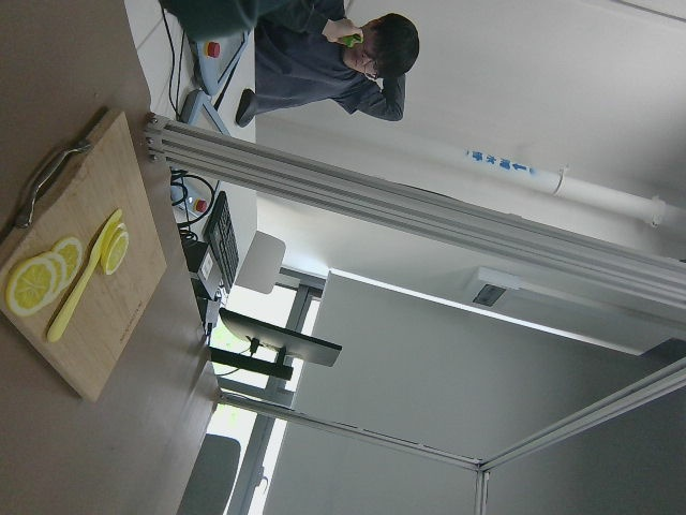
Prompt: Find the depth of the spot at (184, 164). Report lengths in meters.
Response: 0.679

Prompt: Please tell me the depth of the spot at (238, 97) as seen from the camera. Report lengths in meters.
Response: 1.359

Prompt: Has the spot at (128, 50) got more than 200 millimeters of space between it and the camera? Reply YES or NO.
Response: YES

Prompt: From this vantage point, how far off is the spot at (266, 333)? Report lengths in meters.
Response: 1.289

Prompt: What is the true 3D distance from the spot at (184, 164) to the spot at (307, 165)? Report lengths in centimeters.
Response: 17.4

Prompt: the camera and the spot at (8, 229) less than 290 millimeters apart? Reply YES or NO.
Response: NO

